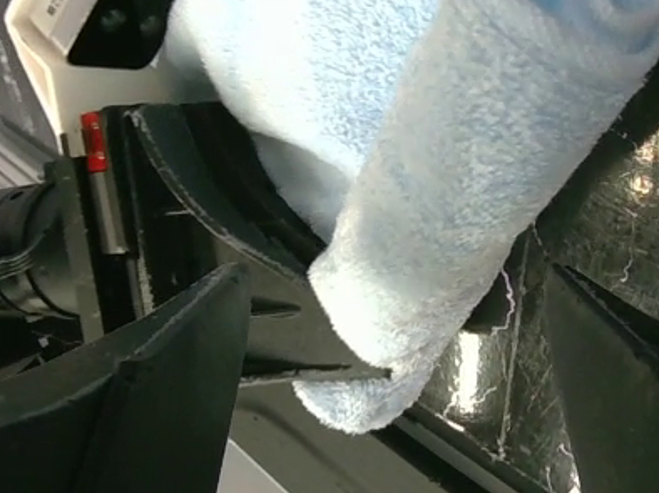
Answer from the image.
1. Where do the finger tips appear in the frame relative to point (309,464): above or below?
above
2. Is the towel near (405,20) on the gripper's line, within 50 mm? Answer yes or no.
yes
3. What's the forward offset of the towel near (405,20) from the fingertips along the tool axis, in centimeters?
6.9 cm
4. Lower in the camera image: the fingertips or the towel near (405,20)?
the fingertips
